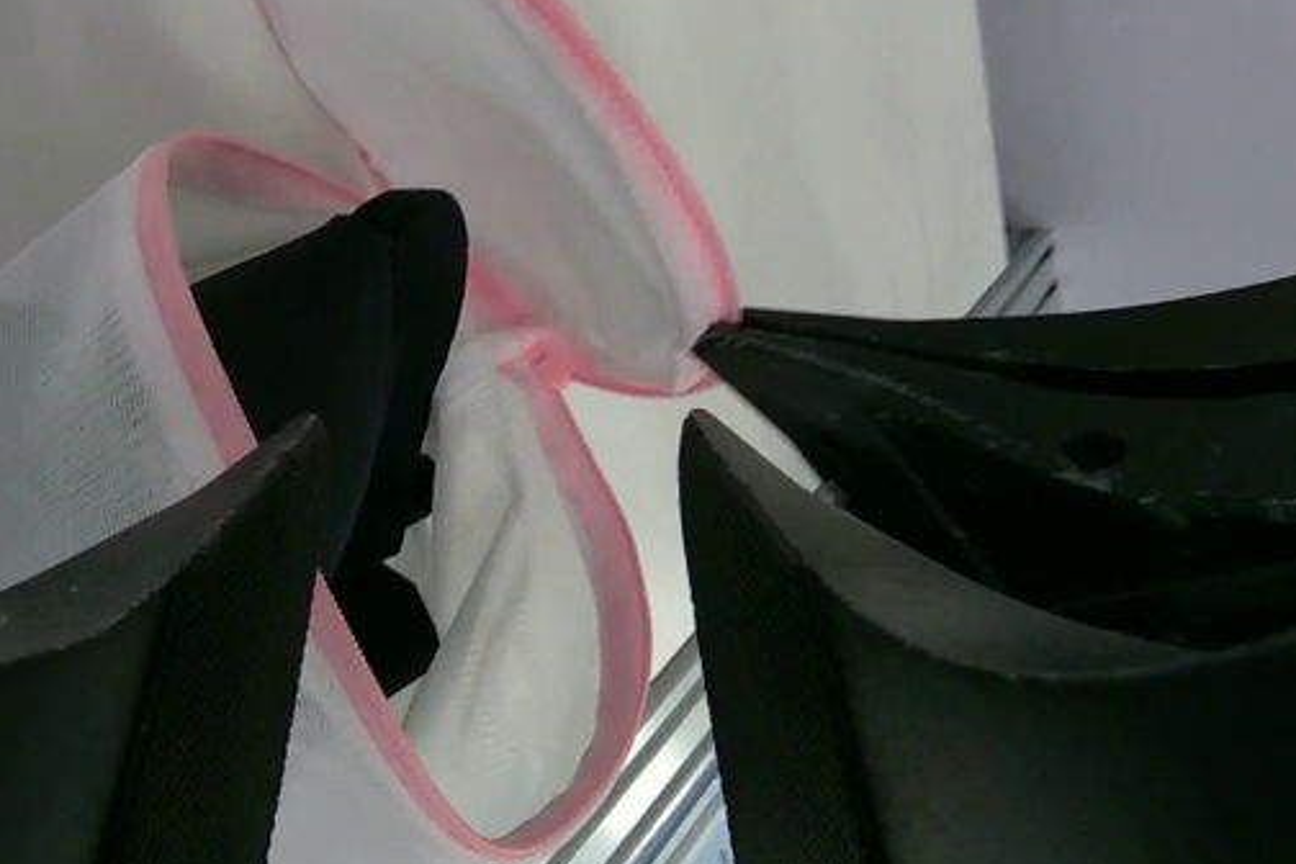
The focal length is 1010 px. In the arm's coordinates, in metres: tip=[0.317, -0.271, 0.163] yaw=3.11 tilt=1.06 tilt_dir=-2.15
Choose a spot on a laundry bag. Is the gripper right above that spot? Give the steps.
Laundry bag: at (585, 240)
Where the gripper would land: (95, 363)
Error right in the image ≈ 0.069 m
Error up in the image ≈ 0.030 m
Image right, in the arm's axes = (cos(yaw), sin(yaw)) = (cos(3.11), sin(3.11)) = (-1.000, 0.032)
Image up, in the arm's axes = (-sin(yaw), cos(yaw)) = (-0.032, -1.000)
Move = error right · image right + error up · image up = 0.069 · (-1.000, 0.032) + 0.030 · (-0.032, -1.000) = (-0.070, -0.028) m
Target = tip + move = (0.317, -0.271) + (-0.070, -0.028) = (0.247, -0.299) m
Length of the move = √((-0.070)² + (-0.028)²) = 0.075 m
Lined up (within 0.02 m)? 0.075 ≥ 0.02, so no
